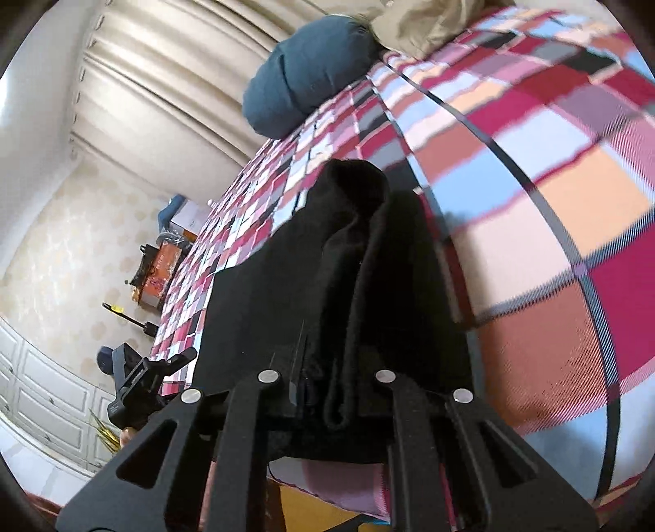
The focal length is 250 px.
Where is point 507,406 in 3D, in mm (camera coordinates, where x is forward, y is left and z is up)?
(81, -84, -67)

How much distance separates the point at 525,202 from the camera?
11.5 cm

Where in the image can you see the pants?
(287, 295)

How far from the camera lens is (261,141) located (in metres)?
1.647

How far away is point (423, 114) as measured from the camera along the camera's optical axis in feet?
0.844

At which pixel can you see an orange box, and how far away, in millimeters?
(160,270), 1882 millimeters

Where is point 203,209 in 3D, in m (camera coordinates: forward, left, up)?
(2.213, 1.221, 0.534)

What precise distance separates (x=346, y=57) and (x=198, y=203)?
2.084 metres

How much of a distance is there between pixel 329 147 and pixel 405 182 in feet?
0.969

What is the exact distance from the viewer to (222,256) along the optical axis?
65.7cm

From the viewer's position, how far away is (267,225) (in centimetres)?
48.1

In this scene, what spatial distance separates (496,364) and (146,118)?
2303 millimetres

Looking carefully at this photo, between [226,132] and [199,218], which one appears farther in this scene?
[199,218]

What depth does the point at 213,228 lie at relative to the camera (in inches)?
42.78

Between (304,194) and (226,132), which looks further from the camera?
(226,132)

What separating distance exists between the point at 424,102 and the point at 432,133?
99 millimetres

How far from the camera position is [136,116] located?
131.4 cm

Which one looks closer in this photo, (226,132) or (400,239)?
(400,239)

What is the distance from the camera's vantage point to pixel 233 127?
1.552m
